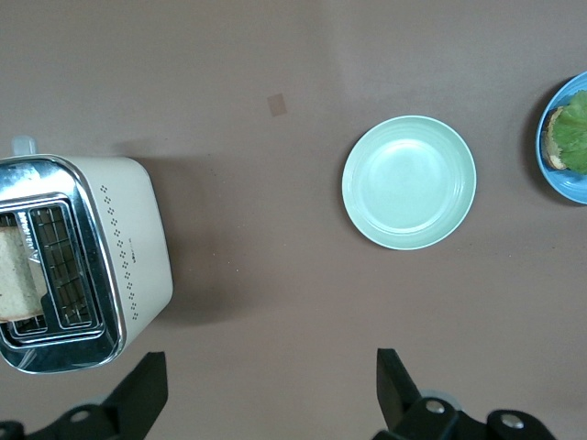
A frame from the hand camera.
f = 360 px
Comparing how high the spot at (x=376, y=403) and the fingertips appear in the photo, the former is lower.
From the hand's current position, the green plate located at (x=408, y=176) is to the right.
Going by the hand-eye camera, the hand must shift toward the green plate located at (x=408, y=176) up.
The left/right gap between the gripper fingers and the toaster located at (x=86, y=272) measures 22cm to the left.
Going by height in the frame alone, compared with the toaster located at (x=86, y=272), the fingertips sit lower.
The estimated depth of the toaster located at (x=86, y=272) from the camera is 39cm.
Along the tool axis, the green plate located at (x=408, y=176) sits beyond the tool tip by 39cm.
